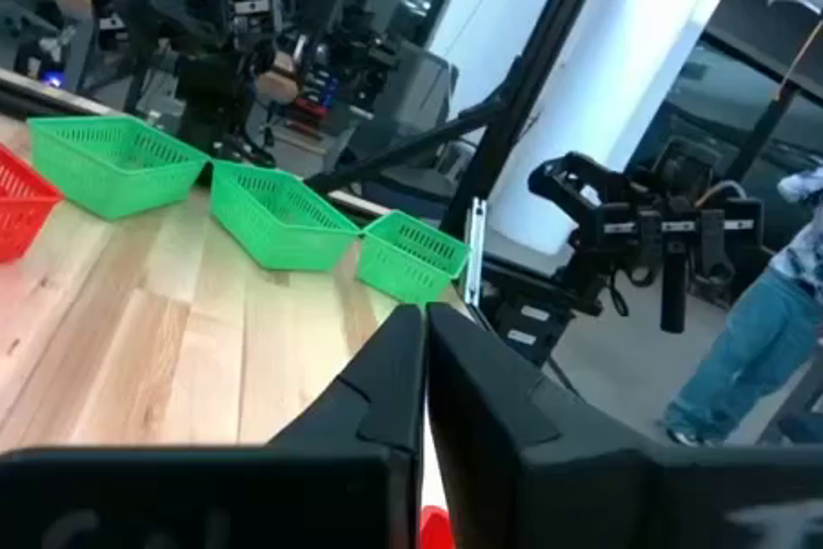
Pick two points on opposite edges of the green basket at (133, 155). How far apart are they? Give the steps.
Real size ≈ 16.2 cm
Edge pixels: (30, 123), (181, 199)
Size in the image = √((181 − 30)² + (199 − 123)²) = 169 px
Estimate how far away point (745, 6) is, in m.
4.08
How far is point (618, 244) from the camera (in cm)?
88.3
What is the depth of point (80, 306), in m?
0.41
